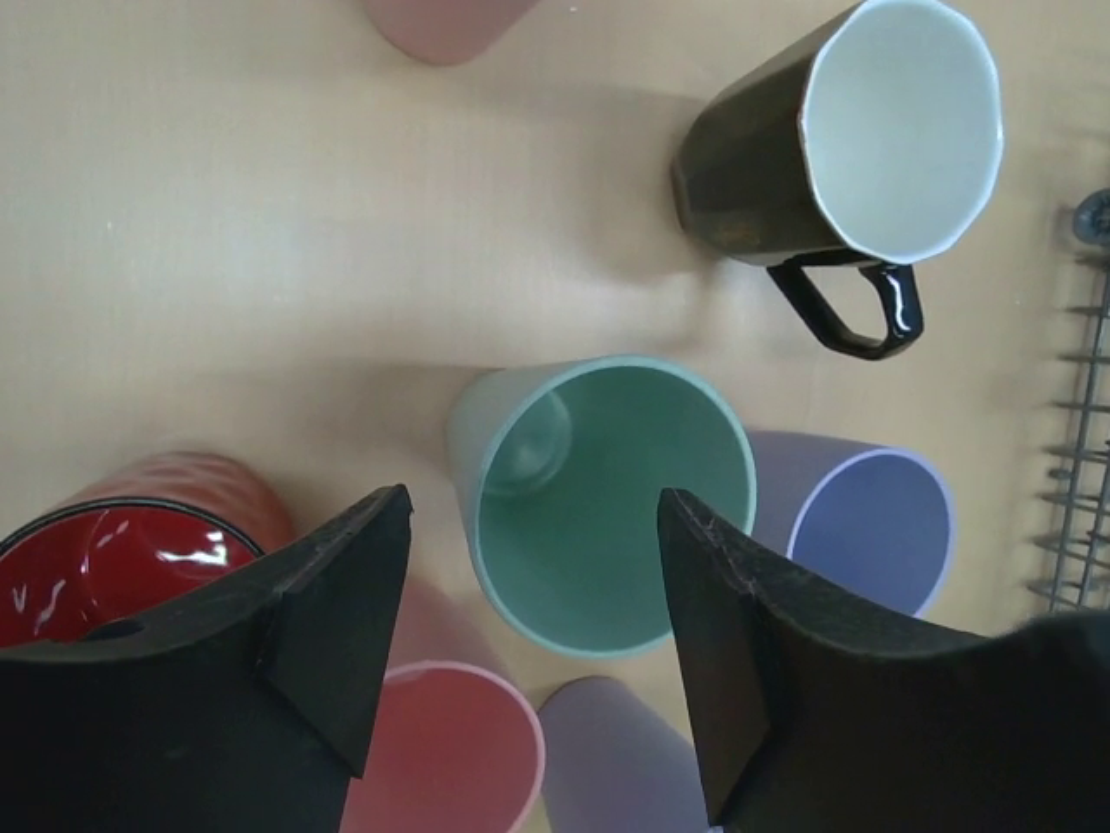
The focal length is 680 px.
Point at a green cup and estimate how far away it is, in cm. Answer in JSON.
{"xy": [564, 450], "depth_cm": 31.2}
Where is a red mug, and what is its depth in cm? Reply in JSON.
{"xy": [167, 524], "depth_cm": 26.4}
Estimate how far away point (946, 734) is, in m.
0.044
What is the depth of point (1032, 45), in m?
0.362
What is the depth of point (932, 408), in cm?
38.1
